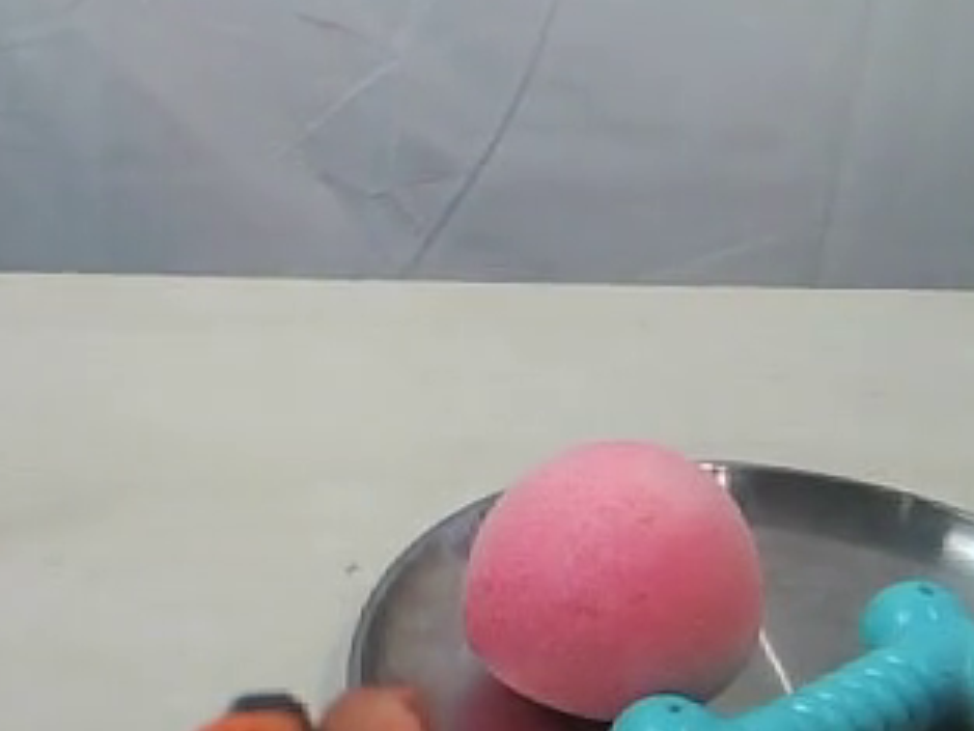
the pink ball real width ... 80 mm
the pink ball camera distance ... 403 mm
